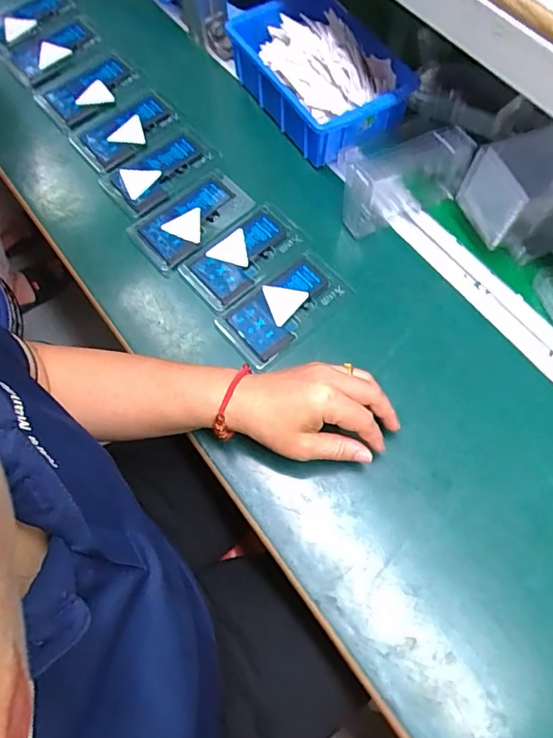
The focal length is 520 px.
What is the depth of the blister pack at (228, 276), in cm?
53.5
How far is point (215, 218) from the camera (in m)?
0.56
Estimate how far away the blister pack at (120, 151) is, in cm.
61.5
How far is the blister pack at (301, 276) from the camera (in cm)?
51.5
